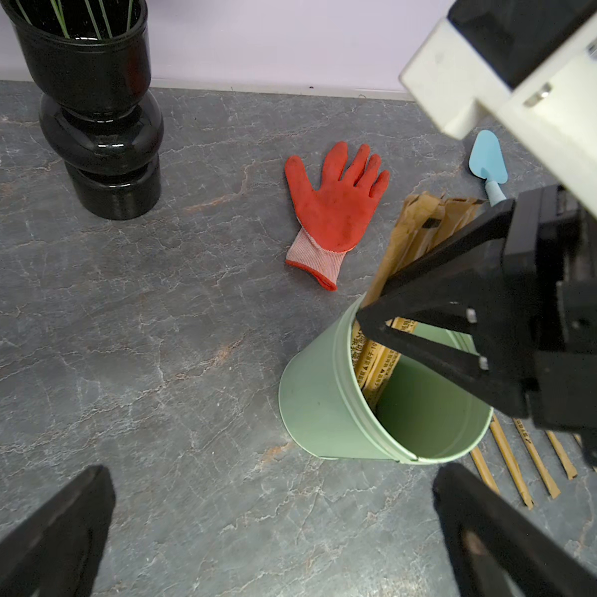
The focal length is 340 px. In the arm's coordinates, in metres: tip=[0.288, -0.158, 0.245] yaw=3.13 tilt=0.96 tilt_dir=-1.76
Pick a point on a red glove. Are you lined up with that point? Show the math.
Red glove: pixel (334, 210)
Going straight down, the gripper lands at: (203, 479)
Gap right in the picture ~ 0.143 m
Gap up in the picture ~ 0.289 m
Picture right, in the arm's axes = (cos(yaw), sin(yaw)) = (cos(3.13), sin(3.13)) = (-1.000, 0.012)
Picture up, in the arm's axes = (-sin(yaw), cos(yaw)) = (-0.012, -1.000)
Move = gap right * picture right + gap up * picture up = 0.143 * (-1.000, 0.012) + 0.289 * (-0.012, -1.000) = (-0.146, -0.287) m
New position = tip + move = (0.288, -0.158) + (-0.146, -0.287) = (0.142, -0.445) m
Length of the move = sqrt((-0.146)**2 + (-0.287)**2) = 0.322 m
Lined up (within 0.02 m)? 0.322 >= 0.02, so no
